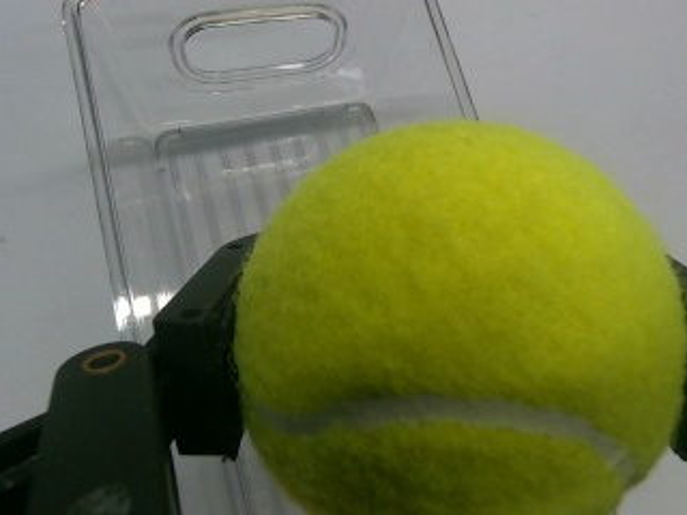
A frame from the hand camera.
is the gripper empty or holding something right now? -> Holding something
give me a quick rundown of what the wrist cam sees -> A fuzzy yellow-green tennis ball fills much of the view, held between black gripper fingers. Behind it is a clear plastic tray with ridges and an oval handle cutout, on a plain pale surface.
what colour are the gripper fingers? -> Black
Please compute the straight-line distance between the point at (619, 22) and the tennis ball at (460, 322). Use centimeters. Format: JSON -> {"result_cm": 27.2}
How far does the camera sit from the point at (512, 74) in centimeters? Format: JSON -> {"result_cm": 22.6}
